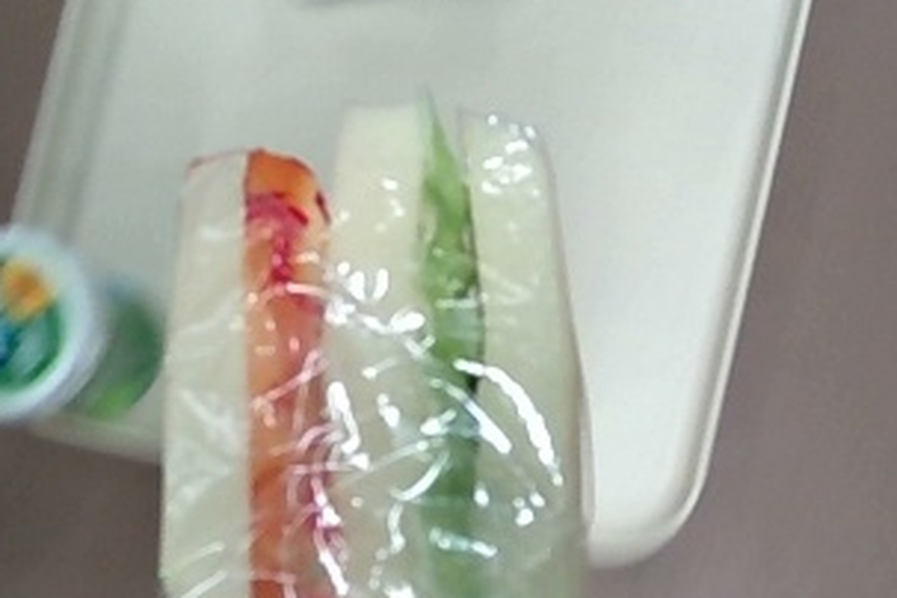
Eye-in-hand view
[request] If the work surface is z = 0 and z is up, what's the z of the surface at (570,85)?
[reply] 0 millimeters.
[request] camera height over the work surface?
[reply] 424 millimeters.
